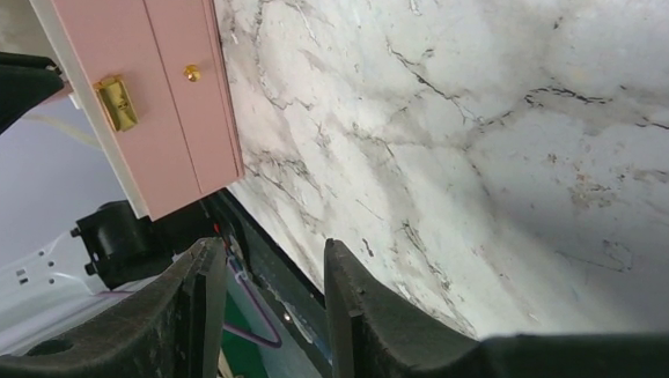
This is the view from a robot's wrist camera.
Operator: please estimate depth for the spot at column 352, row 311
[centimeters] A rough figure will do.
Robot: 9 centimeters
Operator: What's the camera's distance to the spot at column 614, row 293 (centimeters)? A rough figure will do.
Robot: 12 centimeters
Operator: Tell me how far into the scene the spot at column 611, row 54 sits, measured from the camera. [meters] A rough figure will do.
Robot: 0.09 meters
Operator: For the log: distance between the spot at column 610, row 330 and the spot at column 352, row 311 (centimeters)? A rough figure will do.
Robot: 7 centimeters
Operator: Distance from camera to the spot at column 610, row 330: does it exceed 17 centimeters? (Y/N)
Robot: N
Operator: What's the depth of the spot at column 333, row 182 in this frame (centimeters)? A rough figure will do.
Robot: 24 centimeters
